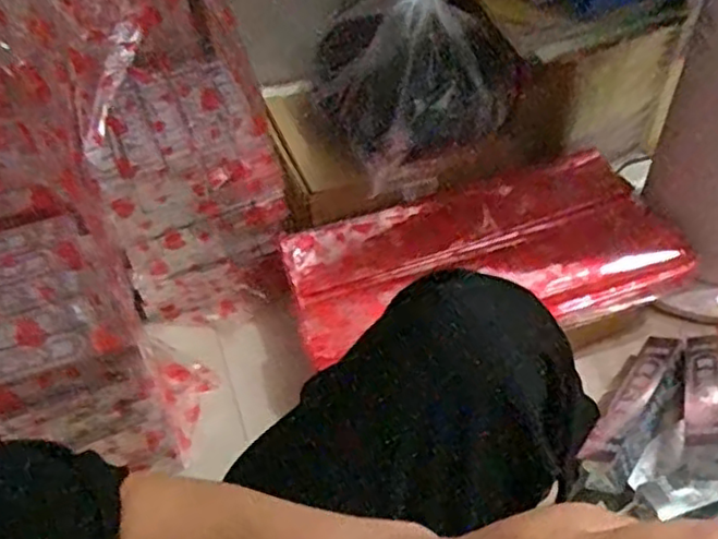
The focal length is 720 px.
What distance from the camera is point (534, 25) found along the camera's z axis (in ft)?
2.854

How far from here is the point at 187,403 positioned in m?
0.957

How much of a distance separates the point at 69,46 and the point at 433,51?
0.413 m

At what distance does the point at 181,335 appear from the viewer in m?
1.034

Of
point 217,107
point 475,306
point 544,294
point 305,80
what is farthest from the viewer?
point 305,80

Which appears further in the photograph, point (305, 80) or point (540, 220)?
point (305, 80)

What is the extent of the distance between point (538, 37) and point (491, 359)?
1.799 ft

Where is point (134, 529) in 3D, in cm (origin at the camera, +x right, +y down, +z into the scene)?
(-10.0, 11.6, 31.9)

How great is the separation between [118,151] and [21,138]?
0.111m

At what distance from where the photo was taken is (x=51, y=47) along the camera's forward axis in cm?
79.6

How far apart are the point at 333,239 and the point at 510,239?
238mm

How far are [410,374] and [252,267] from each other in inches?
22.42

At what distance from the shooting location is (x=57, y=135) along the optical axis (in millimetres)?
728

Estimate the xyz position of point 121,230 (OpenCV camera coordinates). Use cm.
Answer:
(-29.7, -4.8, 89.7)

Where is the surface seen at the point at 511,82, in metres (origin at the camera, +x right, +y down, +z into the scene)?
(0.191, -0.234, 0.900)

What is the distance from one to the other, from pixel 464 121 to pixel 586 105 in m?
0.210

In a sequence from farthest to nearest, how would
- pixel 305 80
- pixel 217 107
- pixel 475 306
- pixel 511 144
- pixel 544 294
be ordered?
1. pixel 305 80
2. pixel 511 144
3. pixel 544 294
4. pixel 217 107
5. pixel 475 306

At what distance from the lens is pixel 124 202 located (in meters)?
0.867

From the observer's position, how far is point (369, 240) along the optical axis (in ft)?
3.205

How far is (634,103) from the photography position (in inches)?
42.21

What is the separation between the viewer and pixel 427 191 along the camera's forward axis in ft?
3.283

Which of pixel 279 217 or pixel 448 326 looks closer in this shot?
pixel 448 326

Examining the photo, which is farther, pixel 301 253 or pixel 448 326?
pixel 301 253
